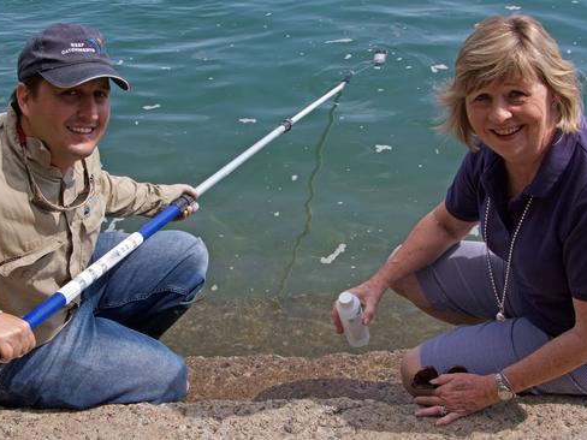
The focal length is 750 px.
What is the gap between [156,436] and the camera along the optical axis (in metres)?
2.94

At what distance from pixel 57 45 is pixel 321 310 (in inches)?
102

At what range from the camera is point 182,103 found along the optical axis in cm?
760

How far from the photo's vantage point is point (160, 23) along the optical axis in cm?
995

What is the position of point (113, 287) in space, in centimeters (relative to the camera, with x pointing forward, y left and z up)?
(377, 90, -34)

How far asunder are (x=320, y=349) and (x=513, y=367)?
1.79 m

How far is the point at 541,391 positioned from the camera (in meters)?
3.08

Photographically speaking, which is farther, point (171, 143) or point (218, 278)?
point (171, 143)

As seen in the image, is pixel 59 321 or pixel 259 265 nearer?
pixel 59 321

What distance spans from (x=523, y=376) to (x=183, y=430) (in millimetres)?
1331

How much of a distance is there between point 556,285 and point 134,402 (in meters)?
1.81

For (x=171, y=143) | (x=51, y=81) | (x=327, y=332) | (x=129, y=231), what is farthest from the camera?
(x=171, y=143)

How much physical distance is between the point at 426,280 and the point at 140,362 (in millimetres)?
1412

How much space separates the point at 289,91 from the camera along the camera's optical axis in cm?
765

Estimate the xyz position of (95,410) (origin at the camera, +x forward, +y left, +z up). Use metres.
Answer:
(3.16, 0.83, -0.80)

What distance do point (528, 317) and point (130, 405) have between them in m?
1.71

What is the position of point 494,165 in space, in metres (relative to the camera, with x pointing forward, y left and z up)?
(2.97, -0.79, 0.21)

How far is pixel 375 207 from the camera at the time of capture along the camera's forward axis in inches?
231

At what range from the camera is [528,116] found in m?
2.63

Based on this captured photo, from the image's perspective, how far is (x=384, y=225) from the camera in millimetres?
5659

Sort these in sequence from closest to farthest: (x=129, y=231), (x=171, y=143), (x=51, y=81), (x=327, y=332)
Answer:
(x=51, y=81), (x=327, y=332), (x=129, y=231), (x=171, y=143)

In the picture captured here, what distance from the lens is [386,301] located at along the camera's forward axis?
4860mm

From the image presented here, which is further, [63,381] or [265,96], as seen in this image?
[265,96]
